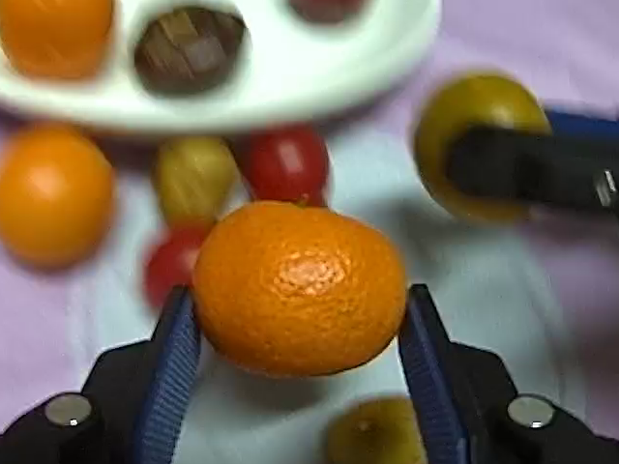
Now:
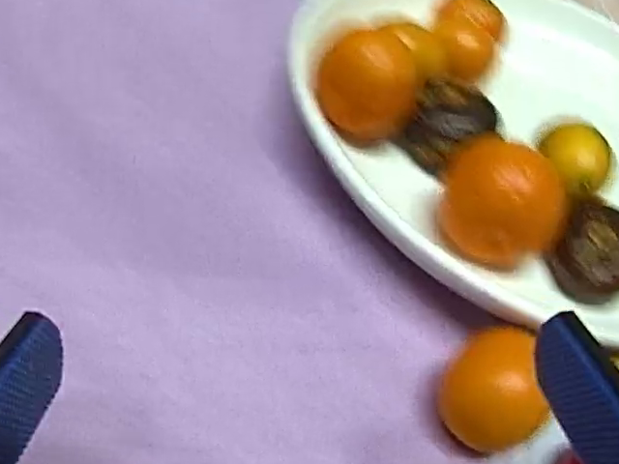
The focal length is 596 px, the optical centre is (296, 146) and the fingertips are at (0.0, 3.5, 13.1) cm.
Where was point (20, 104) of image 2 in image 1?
out of view
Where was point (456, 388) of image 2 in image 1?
[1, 202]
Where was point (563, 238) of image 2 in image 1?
[141, 42]
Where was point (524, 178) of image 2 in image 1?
out of view
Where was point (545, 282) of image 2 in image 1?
[132, 90]
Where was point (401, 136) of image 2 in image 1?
out of view
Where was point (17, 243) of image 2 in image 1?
out of view
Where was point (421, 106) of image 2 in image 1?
out of view
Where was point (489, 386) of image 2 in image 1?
[24, 191]
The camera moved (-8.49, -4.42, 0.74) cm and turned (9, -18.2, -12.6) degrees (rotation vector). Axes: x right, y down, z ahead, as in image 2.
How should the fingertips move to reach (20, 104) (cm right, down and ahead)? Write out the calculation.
Same point in image 1: out of view, so can't triangulate
Depth by eye ≈ 23.4 cm
Right of the camera ≈ -11.8 cm
Down from the camera ≈ -1.8 cm
From the fingertips = (right, down, depth) - fingertips = (-11.8, -1.8, 23.4) - (0.0, 3.5, 13.1) = (-11.8, -5.3, 10.3) cm
Between the fingers? no
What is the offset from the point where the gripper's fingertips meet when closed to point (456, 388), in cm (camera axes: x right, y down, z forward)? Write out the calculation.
Same point in image 1: (1, 202)
Lens distortion: too large to triangulate
Depth by eye ≈ 15.7 cm
Right of the camera ≈ 4.6 cm
Down from the camera ≈ 7.0 cm
From the fingertips = (right, down, depth) - fingertips = (4.6, 7.0, 15.7) - (0.0, 3.5, 13.1) = (4.6, 3.5, 2.6) cm
Between the fingers? no
